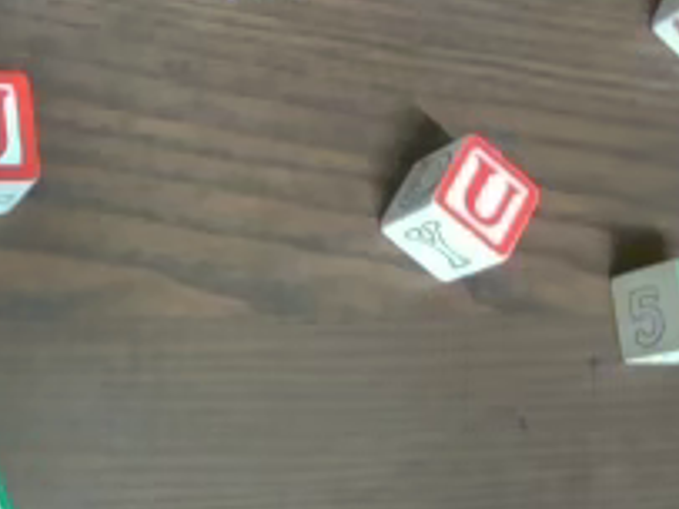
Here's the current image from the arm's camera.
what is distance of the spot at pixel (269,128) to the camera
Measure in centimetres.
Approximately 34.9 cm.

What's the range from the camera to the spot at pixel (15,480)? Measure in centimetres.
Approximately 28.0 cm.

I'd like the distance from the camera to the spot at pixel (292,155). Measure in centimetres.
Approximately 35.1 cm.

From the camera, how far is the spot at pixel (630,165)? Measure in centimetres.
Approximately 42.6 cm.

